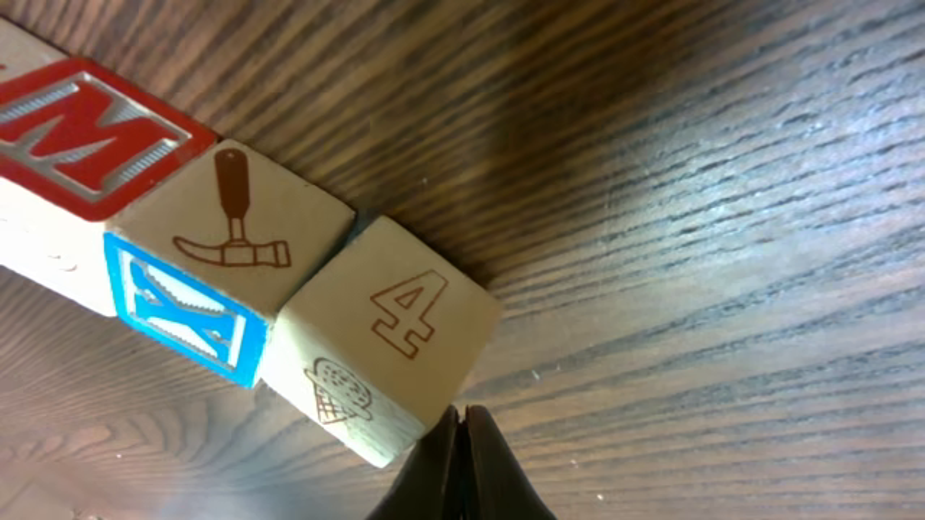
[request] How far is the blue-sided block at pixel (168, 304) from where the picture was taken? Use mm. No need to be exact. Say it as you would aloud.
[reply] Eighty-eight millimetres
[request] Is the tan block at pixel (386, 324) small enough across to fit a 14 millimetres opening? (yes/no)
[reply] No
